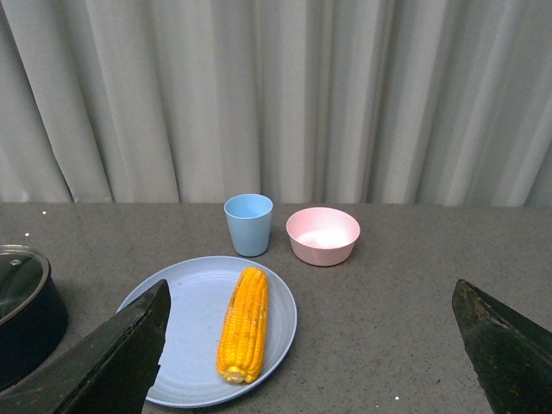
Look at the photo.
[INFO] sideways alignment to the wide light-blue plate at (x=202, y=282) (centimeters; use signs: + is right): -11.8
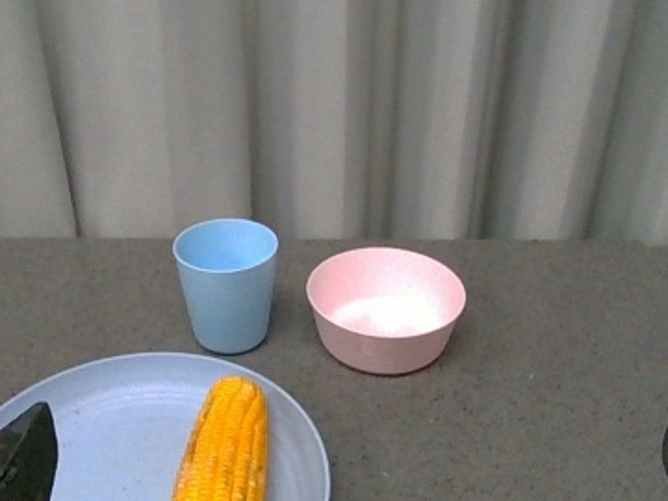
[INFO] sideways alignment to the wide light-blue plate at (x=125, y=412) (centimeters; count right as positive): -11.7
